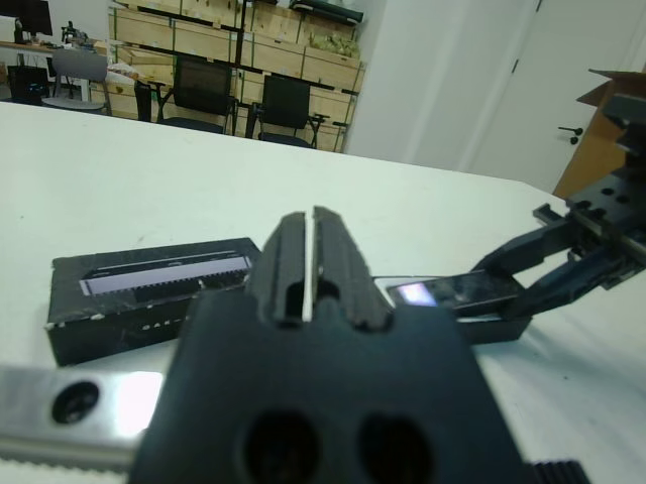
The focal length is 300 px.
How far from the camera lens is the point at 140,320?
0.14m

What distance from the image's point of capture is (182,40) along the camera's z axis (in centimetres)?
230.4

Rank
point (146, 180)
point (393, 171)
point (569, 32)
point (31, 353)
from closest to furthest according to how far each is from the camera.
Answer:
point (31, 353) → point (146, 180) → point (393, 171) → point (569, 32)

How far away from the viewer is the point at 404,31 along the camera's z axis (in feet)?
7.75

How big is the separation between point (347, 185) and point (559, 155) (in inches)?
86.98

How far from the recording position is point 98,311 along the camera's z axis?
13.1cm

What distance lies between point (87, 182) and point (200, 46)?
8.564 ft

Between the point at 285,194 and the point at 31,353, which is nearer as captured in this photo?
the point at 31,353

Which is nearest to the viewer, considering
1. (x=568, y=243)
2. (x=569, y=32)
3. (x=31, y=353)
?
(x=31, y=353)

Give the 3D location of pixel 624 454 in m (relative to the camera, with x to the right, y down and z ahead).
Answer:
(0.173, 0.116, 0.150)

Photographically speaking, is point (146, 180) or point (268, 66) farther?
point (268, 66)

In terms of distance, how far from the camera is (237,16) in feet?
7.52

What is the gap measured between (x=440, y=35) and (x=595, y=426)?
117.51 inches

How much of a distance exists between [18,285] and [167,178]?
0.20 metres

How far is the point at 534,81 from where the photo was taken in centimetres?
219.1

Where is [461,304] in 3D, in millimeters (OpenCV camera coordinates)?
(104, 41, 202)

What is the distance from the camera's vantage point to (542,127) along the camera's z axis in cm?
208.7

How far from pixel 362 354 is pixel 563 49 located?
2.93m

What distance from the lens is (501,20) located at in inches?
91.30

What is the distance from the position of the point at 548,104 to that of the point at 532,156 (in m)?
0.37

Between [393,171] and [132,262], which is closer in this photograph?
[132,262]

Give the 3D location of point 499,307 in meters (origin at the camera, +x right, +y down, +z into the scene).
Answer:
(0.137, 0.045, 0.213)

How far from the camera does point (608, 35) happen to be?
5.464 feet
